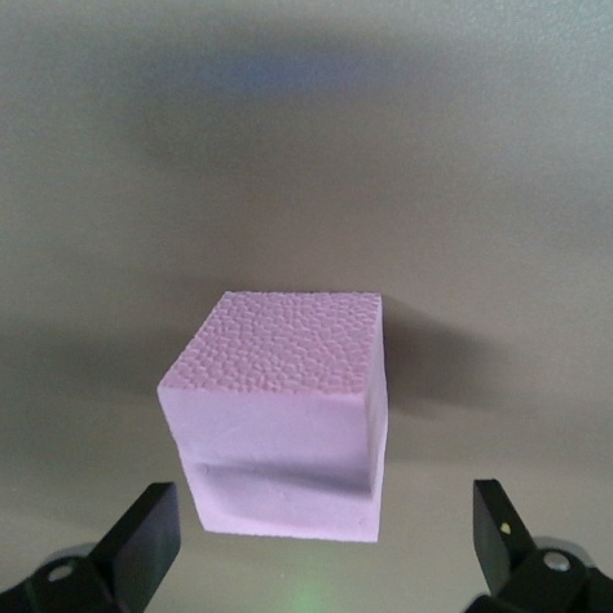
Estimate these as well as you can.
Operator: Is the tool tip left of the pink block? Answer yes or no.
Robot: no
